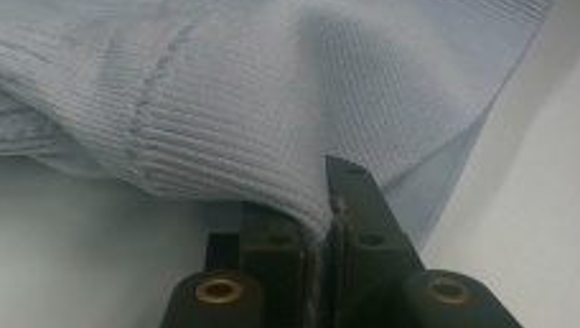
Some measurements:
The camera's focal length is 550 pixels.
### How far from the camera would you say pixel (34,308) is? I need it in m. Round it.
0.14 m, roughly.

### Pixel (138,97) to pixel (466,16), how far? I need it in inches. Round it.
4 in

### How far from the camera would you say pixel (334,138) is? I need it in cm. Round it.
The depth is 13 cm.

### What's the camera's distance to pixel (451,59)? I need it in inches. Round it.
Its depth is about 6 in.

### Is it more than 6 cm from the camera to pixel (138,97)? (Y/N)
Y

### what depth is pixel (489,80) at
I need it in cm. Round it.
I'd estimate 15 cm.

